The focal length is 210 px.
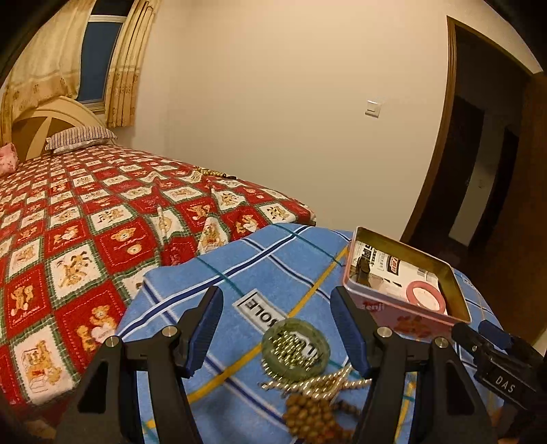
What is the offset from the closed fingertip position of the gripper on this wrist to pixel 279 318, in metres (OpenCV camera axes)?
(0.004, 0.050, 0.075)

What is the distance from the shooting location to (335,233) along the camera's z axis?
0.380 meters

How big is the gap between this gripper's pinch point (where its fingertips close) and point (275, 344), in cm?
6.4

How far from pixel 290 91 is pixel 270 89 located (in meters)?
0.160

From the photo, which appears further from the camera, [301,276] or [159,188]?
[159,188]

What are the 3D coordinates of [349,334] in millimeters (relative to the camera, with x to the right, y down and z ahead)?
(33, 44, 83)

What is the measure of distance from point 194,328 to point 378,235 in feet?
1.060

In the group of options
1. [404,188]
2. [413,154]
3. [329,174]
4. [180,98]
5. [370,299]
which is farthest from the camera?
[180,98]

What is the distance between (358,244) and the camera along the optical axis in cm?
34.2

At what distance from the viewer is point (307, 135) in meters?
1.285

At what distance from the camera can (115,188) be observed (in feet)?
1.406

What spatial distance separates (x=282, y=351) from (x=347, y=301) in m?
0.094

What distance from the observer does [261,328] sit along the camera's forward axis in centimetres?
18.9

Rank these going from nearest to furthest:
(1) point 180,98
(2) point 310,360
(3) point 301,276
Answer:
(2) point 310,360 → (3) point 301,276 → (1) point 180,98

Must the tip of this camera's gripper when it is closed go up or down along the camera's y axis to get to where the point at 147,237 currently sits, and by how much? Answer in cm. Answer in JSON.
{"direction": "up", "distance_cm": 3.1}

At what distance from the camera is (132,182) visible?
47.8cm

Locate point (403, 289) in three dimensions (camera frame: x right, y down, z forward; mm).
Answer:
(201, 85, 279)

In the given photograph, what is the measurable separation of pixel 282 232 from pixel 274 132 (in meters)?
1.269

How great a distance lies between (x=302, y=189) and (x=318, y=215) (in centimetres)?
21.9

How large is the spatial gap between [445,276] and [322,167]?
3.847ft

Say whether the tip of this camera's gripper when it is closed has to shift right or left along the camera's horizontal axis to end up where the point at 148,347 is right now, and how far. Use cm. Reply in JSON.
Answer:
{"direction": "left", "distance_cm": 5.1}

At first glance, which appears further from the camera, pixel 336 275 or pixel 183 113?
pixel 183 113

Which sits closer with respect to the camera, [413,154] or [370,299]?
[370,299]

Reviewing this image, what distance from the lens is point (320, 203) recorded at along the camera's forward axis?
1432 mm

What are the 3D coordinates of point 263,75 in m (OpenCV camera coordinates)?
(-0.093, -1.178, 1.219)

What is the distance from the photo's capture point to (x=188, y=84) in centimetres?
149.4

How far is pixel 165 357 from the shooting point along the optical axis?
5.8 centimetres
